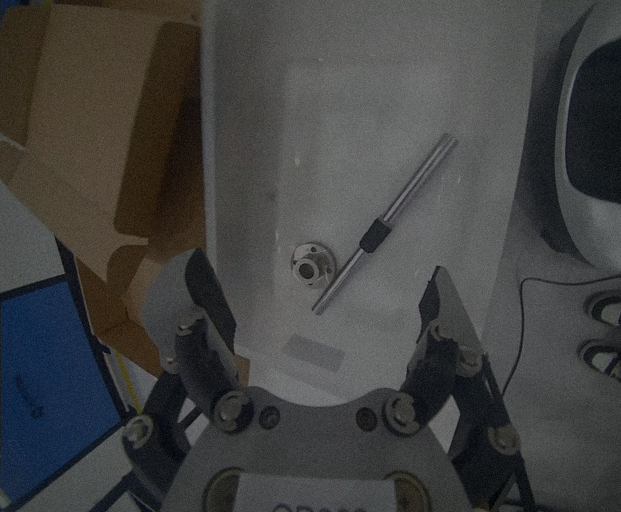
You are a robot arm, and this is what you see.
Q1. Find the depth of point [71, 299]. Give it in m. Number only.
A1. 1.658

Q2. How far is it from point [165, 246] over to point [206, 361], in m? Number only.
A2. 0.234

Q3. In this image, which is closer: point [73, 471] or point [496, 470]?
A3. point [496, 470]

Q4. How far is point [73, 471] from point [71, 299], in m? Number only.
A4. 1.387

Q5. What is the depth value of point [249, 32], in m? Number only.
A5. 0.188

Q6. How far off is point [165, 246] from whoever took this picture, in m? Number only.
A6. 0.264

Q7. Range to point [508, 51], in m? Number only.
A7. 0.158

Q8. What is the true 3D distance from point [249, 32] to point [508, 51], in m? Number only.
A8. 0.209

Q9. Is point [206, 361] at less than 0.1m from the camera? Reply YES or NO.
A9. YES

